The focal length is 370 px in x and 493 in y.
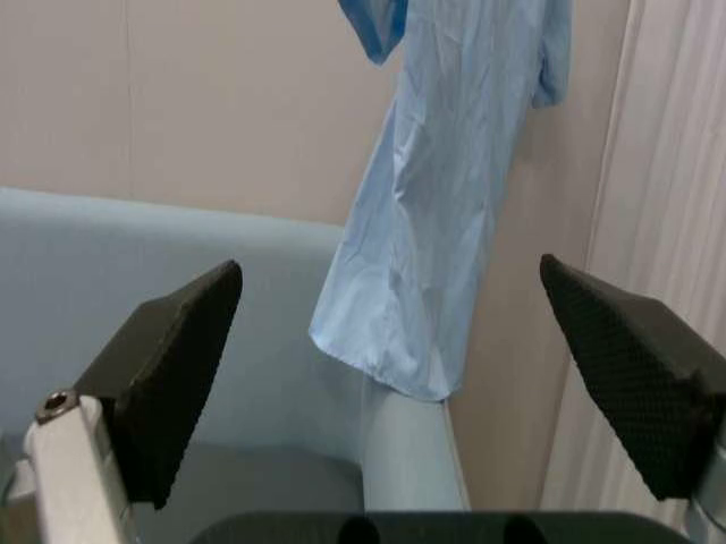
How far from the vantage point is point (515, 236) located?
0.86 m

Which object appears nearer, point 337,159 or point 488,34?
point 488,34

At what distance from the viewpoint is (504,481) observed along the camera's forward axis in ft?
3.22

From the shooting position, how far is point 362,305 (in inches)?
23.49

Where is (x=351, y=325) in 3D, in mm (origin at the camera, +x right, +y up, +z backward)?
(-13, -63, -596)

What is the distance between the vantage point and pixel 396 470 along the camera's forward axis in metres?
0.46

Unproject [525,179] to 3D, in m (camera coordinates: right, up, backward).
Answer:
(0.383, 0.163, -0.843)

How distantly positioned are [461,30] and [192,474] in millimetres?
772

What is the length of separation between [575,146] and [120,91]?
1.02 m

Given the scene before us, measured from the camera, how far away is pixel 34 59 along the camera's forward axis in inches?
30.59

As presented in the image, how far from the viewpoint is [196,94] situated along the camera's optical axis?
0.81 m

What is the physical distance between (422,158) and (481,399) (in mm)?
595

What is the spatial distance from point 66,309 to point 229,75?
0.50m

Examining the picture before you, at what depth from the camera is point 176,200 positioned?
84.8 cm

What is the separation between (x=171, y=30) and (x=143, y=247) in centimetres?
35.5

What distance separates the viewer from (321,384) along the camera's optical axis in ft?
2.66

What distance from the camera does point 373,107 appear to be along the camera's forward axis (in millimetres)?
836

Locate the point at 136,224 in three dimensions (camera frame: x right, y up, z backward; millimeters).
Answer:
(-460, 76, -759)

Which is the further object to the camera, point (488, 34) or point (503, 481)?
point (503, 481)

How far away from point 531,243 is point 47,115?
1.11m
